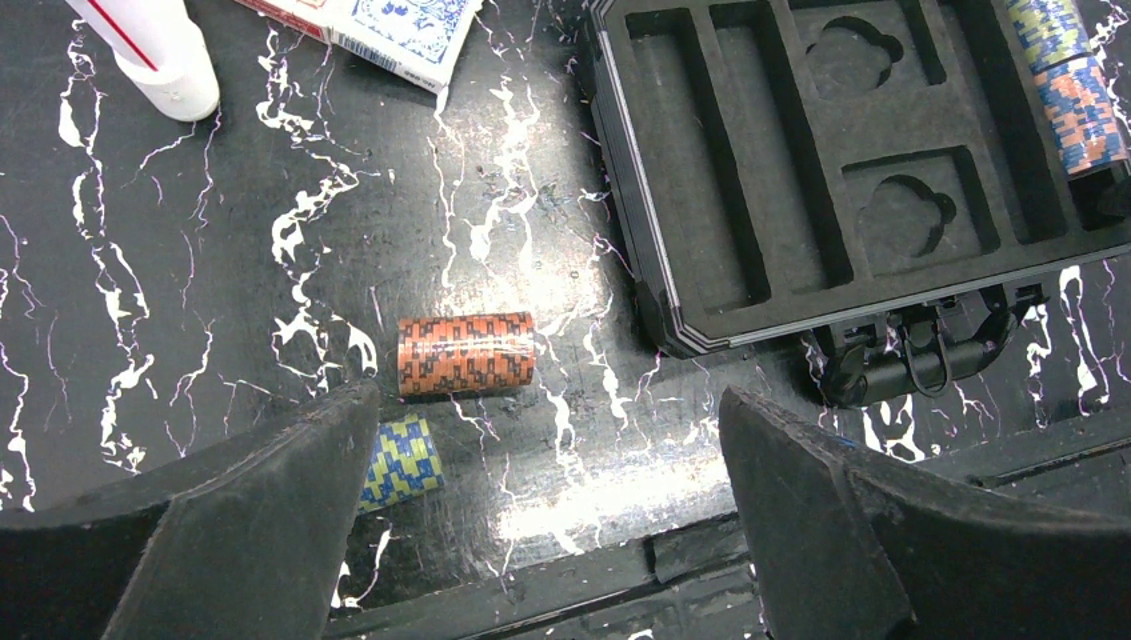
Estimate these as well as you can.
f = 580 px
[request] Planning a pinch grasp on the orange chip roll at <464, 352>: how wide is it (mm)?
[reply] 38 millimetres.
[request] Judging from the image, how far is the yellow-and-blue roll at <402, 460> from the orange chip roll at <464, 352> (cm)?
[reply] 6 centimetres.
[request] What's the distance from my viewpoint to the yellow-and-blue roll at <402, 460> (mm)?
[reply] 272 millimetres.
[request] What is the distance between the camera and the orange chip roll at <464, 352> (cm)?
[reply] 28 centimetres.
